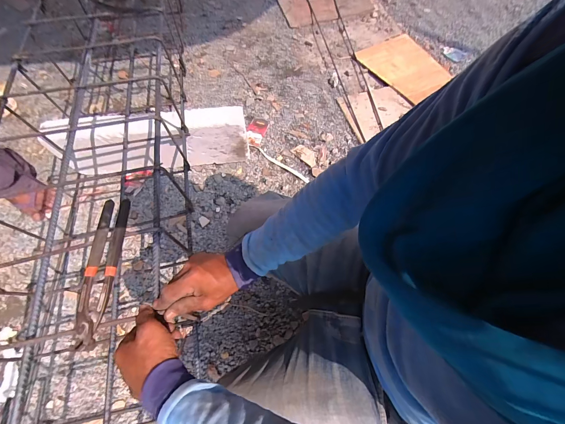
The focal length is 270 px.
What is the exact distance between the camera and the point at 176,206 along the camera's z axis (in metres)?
0.900

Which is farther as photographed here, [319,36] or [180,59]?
[319,36]

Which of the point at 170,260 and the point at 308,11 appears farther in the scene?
the point at 308,11

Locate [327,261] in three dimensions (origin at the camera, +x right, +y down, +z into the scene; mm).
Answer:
(83, 92, 498)

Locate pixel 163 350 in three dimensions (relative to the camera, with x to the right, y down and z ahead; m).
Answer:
(-0.142, 0.165, 0.321)

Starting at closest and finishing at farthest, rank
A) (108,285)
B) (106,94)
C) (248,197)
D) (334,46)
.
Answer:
1. (108,285)
2. (248,197)
3. (106,94)
4. (334,46)

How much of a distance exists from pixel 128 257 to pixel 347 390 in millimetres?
719

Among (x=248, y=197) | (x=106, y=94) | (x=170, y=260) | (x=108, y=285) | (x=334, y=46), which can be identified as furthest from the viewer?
(x=334, y=46)

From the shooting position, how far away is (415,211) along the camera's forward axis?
0.185m

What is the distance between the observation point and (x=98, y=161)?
2.861 feet

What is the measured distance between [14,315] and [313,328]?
2.804 ft

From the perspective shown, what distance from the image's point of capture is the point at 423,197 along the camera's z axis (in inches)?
7.23

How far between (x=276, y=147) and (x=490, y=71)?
835 mm

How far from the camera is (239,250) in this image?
0.414 m

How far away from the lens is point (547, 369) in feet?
0.340

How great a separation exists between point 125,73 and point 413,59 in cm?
126.8

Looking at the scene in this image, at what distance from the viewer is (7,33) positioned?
1321mm

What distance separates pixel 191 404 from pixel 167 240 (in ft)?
2.061

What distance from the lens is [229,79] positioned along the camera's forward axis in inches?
44.99

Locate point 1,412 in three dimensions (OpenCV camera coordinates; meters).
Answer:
(-0.690, 0.491, 0.660)

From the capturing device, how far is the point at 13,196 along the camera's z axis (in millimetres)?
838

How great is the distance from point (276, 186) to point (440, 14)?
4.446ft

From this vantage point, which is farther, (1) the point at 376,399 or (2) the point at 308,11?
(2) the point at 308,11
